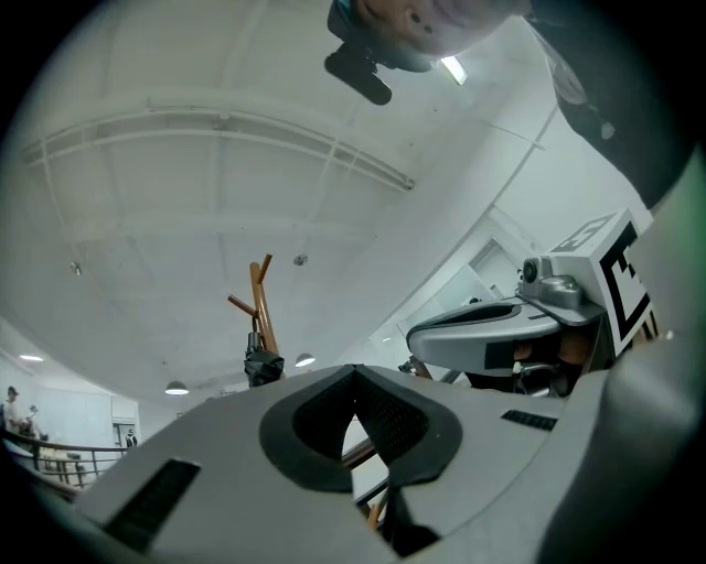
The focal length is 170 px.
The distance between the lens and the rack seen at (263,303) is 0.42m.
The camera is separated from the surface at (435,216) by 2.47m.
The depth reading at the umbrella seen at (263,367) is 0.28m.
